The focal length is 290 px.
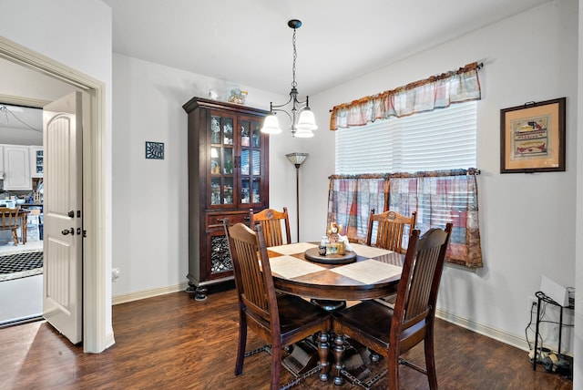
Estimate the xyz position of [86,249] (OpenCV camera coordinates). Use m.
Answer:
(-1.56, 0.41, 2.19)

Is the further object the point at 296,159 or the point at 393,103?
the point at 296,159

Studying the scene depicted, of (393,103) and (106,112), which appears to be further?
(393,103)

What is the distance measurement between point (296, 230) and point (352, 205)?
1.26 metres

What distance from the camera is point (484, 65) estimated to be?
2.44m

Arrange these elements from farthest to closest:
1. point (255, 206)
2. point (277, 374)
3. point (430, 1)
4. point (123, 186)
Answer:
point (255, 206)
point (123, 186)
point (430, 1)
point (277, 374)

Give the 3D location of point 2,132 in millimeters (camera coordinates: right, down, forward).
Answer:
(-7376, -1591, 7312)

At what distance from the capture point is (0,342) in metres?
2.26

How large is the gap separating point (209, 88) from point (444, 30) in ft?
8.55

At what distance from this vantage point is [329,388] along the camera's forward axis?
1753mm

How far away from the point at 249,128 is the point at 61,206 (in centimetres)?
204

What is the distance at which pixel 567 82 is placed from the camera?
201 centimetres

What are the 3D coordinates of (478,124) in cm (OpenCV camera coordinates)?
(162, -61, 249)

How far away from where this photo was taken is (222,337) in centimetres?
237

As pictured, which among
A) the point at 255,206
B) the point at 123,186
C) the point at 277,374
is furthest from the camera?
the point at 255,206

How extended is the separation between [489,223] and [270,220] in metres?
1.90

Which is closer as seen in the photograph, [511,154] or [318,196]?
[511,154]

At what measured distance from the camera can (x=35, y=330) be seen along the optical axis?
2471 mm

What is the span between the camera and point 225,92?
3.74 metres

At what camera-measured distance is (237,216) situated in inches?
136

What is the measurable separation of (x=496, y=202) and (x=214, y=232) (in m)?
2.74

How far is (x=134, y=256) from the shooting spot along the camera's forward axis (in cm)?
314

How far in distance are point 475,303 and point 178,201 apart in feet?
10.6
